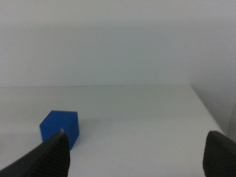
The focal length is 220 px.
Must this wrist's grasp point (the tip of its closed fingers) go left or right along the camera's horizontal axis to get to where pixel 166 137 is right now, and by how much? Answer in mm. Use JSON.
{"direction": "right", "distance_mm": 89}

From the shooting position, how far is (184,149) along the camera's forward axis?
16.53 inches

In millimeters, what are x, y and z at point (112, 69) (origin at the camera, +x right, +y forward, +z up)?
(-15, 645, 55)

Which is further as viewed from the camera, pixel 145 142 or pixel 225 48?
pixel 225 48

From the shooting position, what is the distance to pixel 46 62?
0.64 m

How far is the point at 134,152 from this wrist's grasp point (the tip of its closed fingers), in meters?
0.30

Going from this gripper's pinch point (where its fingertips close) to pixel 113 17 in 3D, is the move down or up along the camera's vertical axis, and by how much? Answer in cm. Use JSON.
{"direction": "up", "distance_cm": 21.8}

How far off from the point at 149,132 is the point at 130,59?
0.24 meters

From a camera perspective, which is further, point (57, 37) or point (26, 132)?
point (57, 37)

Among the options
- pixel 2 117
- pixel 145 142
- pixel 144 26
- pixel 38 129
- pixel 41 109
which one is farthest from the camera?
pixel 144 26

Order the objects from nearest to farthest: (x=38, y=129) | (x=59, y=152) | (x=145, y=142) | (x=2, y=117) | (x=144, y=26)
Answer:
1. (x=59, y=152)
2. (x=145, y=142)
3. (x=38, y=129)
4. (x=2, y=117)
5. (x=144, y=26)

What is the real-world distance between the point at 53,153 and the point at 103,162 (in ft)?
0.99

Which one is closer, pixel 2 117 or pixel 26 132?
pixel 26 132

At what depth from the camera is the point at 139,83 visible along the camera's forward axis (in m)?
0.66

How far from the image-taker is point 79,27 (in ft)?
1.95

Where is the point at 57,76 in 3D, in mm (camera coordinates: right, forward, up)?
(-175, 655, 35)

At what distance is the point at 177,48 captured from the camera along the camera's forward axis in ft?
2.03

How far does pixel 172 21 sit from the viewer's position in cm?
58.7

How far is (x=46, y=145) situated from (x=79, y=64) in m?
0.55

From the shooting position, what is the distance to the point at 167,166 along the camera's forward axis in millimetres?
378

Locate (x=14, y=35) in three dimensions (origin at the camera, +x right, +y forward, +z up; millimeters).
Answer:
(-274, 603, 141)

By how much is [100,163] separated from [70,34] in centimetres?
36.5

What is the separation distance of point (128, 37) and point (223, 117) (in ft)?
1.32

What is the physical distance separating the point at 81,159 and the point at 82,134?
76 millimetres

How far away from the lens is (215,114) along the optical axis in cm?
70.9

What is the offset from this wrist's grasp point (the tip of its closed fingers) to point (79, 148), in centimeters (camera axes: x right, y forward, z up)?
(-8.1, 29.5, -8.0)
